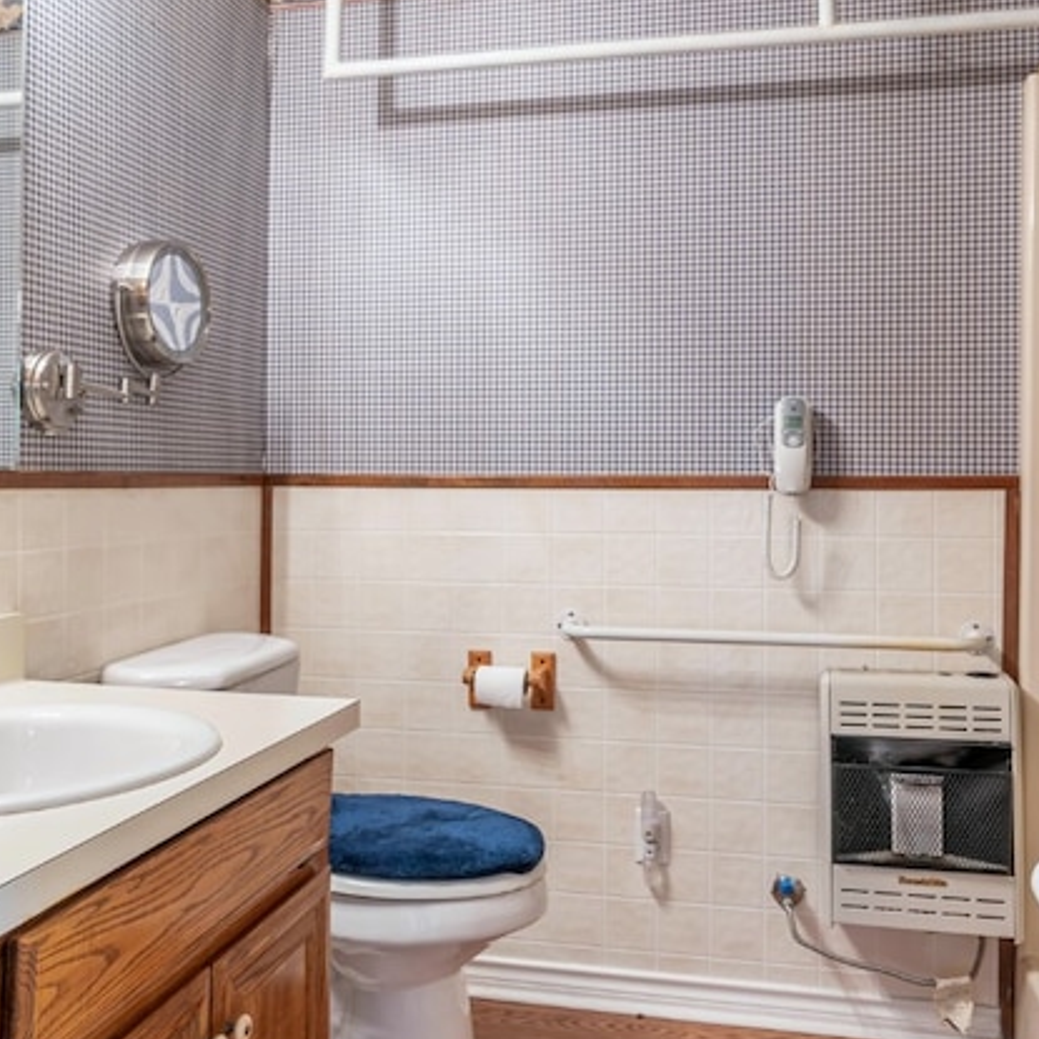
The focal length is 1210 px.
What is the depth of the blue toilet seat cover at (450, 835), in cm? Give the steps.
Edges: (328, 841), (545, 841)
Physical size parallel to the image plane ≈ 36.1 cm
Apparent size = 545 − 328 = 217 px
Distance = focal length × physical size ÷ apparent size = 1210 × 36.1 ÷ 217 = 201.3 cm
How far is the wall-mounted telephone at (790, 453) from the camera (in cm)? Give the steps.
Edges: (792, 396), (792, 499)
Physical size parallel to the image plane ≈ 20.8 cm
Apparent size = 499 − 396 = 103 px
Distance = focal length × physical size ÷ apparent size = 1210 × 20.8 ÷ 103 = 244.3 cm
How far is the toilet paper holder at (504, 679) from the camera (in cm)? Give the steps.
Edges: (462, 680), (557, 681)
Physical size parallel to the image plane ≈ 20.3 cm
Apparent size = √((557 − 462)² + (681 − 680)²) = 95 px
Distance = focal length × physical size ÷ apparent size = 1210 × 20.3 ÷ 95 = 258.6 cm
